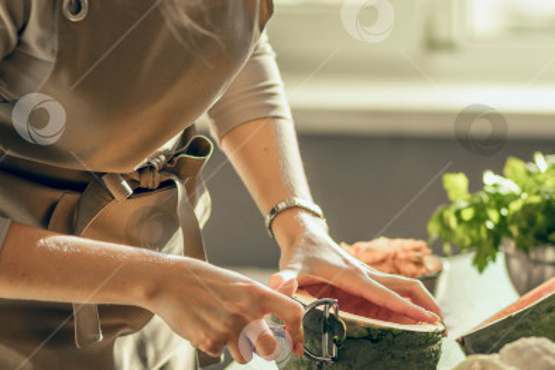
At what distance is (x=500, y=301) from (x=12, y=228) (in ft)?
2.80

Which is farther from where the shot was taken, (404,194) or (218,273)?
(404,194)

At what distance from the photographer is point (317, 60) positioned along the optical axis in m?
3.64

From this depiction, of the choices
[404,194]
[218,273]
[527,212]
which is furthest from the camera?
[404,194]

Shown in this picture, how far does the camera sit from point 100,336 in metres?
1.70

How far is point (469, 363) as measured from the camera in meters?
1.10

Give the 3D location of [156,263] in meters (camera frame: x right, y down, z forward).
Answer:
(-0.14, 0.09, 1.42)

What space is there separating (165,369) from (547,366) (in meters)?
0.92

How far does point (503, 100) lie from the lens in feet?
10.7

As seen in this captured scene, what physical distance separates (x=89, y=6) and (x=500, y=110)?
74.2 inches

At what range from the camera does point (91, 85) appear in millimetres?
1546

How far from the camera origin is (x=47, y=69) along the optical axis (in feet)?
4.93

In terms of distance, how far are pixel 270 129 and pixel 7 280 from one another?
1.83 ft

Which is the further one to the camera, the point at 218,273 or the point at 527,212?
the point at 527,212

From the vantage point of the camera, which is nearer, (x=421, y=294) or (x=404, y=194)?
(x=421, y=294)

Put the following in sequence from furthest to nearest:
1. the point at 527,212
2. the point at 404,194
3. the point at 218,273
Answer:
the point at 404,194 → the point at 527,212 → the point at 218,273

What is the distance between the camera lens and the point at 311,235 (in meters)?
1.67

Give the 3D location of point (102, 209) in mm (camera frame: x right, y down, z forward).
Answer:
(-230, 33, 1659)

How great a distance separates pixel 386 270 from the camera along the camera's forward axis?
1.86m

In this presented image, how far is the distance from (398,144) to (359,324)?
1.96m

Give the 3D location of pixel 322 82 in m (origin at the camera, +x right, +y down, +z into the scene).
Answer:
(0.13, -0.29, 3.53)

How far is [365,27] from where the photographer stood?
11.8 ft

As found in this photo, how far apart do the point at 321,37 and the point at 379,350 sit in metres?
2.35
